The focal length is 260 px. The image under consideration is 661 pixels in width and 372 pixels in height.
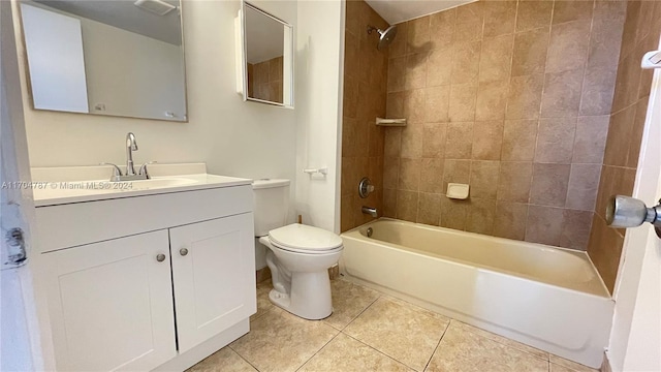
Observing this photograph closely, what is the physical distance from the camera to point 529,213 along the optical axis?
188 centimetres

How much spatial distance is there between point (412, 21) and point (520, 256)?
2016 mm

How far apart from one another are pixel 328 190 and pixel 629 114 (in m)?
1.65

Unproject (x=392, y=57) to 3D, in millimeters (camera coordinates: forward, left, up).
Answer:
(2340, -552, 1136)

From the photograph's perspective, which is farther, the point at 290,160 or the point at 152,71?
the point at 290,160

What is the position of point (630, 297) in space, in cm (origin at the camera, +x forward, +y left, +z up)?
(101, -114, -42)

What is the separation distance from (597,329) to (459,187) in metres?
1.12

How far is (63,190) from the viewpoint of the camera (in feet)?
2.93

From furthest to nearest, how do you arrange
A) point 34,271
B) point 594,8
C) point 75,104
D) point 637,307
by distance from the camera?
1. point 594,8
2. point 75,104
3. point 637,307
4. point 34,271

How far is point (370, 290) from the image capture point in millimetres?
1875

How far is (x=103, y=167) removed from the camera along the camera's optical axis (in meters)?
1.20

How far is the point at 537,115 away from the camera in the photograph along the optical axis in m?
1.79

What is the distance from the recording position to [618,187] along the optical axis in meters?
1.30

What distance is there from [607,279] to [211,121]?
2.24 meters

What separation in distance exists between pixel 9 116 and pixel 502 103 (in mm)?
2320

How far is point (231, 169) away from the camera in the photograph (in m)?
1.70

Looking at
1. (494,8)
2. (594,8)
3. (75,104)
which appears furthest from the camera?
(494,8)

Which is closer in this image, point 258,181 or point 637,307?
point 637,307

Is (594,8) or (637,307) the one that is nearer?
(637,307)

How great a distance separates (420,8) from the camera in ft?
6.73

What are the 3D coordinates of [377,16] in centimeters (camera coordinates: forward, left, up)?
(216, -38, 139)

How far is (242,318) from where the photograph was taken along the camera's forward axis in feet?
4.33

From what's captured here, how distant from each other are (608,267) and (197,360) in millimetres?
2026
